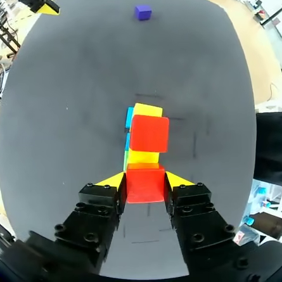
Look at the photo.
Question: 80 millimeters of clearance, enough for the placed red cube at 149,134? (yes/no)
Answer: Yes.

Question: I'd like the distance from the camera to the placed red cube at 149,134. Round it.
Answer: 4 inches.

